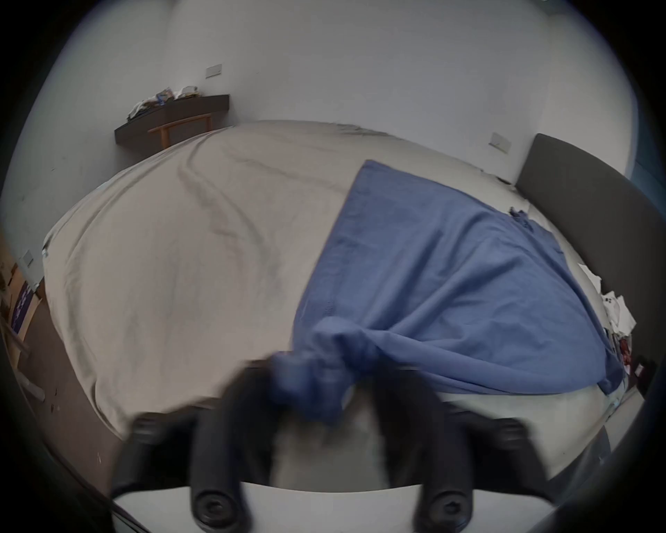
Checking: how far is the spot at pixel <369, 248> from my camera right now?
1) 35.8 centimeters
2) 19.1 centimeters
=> 2)
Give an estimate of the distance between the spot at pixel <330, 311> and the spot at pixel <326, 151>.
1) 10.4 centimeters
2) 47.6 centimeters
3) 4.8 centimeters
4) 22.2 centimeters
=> 2)
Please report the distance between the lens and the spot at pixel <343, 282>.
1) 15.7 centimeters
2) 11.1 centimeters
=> 1)
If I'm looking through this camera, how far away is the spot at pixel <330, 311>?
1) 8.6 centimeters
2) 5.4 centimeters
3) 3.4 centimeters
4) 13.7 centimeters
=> 4)
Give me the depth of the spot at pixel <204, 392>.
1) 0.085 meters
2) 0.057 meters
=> 1)
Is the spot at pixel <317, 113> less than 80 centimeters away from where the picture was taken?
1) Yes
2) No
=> 2)
